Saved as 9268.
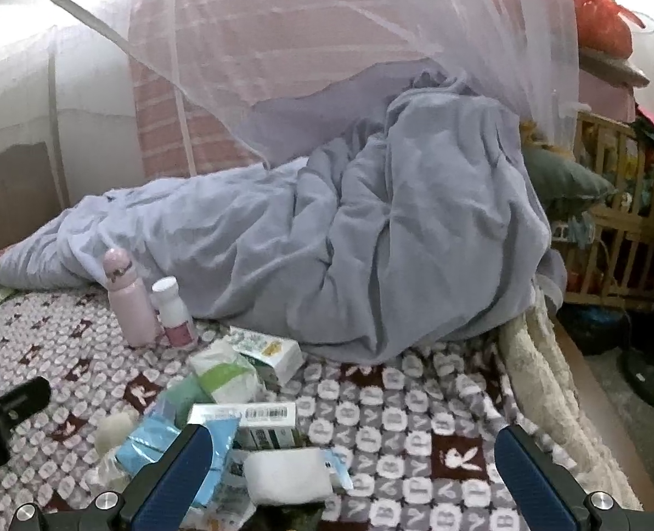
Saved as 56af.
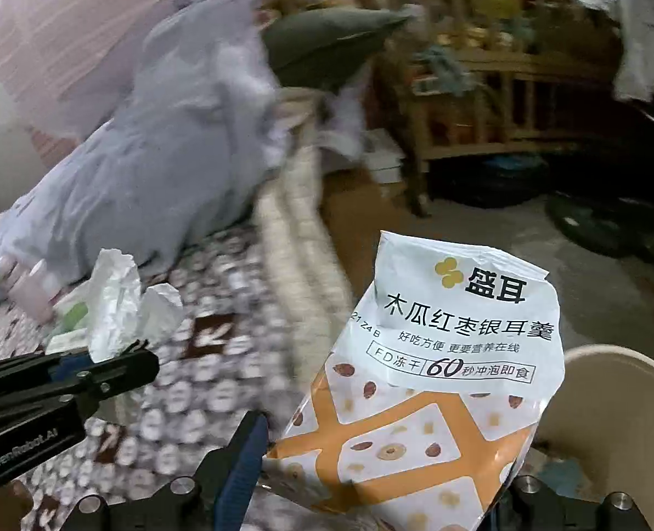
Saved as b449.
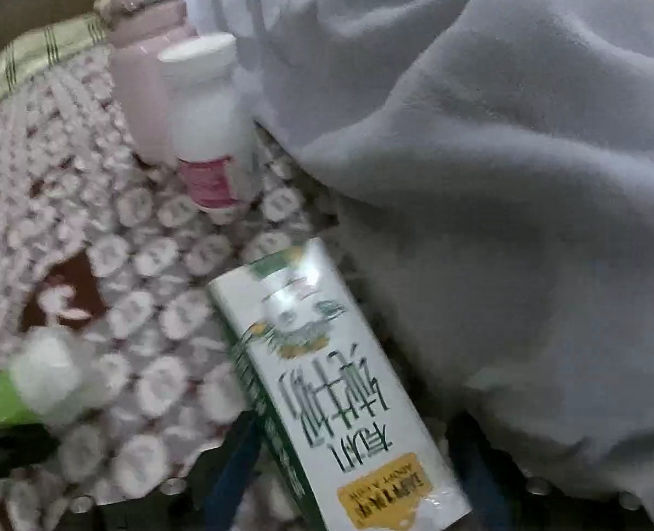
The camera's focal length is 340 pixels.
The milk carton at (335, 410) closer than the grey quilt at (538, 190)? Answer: Nope
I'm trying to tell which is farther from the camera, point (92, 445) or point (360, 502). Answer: Point (92, 445)
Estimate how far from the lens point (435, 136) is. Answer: 6.9cm
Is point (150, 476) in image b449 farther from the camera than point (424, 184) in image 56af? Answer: Nope
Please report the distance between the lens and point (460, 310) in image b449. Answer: 8.1cm
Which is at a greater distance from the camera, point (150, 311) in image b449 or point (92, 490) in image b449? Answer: Point (150, 311) in image b449
